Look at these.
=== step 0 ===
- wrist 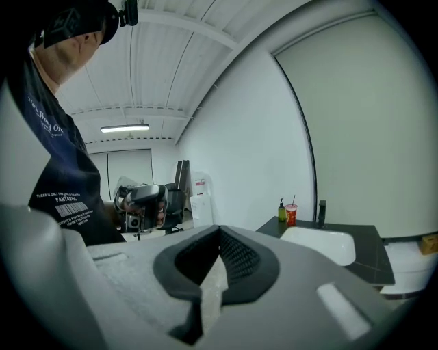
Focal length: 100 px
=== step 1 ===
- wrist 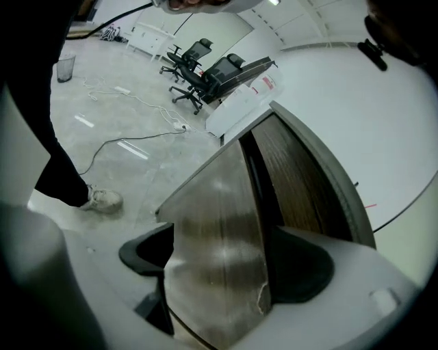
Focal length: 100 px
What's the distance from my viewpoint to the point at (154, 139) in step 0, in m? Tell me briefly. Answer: Approximately 3.36 m.
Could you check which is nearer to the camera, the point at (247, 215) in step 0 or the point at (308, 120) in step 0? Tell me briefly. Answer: Going with the point at (308, 120) in step 0.
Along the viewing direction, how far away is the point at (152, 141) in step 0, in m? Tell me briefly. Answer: Approximately 3.31 m.
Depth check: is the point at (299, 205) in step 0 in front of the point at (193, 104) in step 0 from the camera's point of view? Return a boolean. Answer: True
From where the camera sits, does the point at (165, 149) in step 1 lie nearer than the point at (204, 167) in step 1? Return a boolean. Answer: False
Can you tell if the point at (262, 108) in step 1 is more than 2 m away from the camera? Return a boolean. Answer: False
